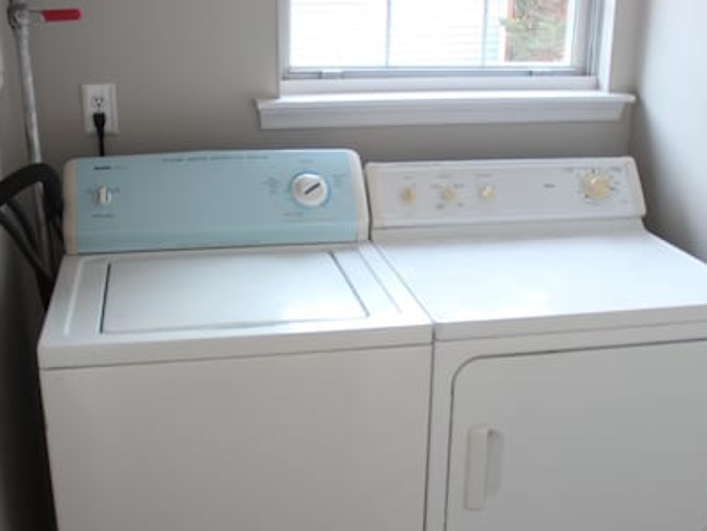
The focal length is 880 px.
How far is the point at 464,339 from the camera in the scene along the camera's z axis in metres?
1.53

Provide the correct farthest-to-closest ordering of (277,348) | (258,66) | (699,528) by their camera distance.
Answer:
(258,66)
(699,528)
(277,348)

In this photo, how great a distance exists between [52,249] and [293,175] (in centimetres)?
59

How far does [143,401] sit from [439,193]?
0.88m

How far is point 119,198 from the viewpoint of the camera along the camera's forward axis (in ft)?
6.17

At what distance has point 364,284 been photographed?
1.70 meters

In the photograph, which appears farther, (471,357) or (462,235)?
(462,235)

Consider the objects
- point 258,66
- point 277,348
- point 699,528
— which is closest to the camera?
point 277,348

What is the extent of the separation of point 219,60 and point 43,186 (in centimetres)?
51

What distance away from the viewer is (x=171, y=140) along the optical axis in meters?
2.10

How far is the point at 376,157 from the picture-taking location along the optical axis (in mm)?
2216

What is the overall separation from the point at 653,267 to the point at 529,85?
0.70 m

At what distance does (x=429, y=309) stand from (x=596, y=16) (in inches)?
45.2

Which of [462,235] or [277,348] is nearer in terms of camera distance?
[277,348]

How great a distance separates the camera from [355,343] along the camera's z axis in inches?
58.6

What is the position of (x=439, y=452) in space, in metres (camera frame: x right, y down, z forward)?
(0.16, 0.34, 1.59)

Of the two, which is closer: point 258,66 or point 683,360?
point 683,360

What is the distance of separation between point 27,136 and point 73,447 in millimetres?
793

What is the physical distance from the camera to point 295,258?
6.08 ft

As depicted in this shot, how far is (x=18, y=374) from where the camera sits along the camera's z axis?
6.44ft

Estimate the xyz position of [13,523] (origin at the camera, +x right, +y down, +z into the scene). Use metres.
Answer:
(-0.67, 0.51, 1.74)

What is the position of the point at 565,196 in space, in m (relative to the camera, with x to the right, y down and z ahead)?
(0.50, -0.16, 2.09)

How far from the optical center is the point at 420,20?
226cm
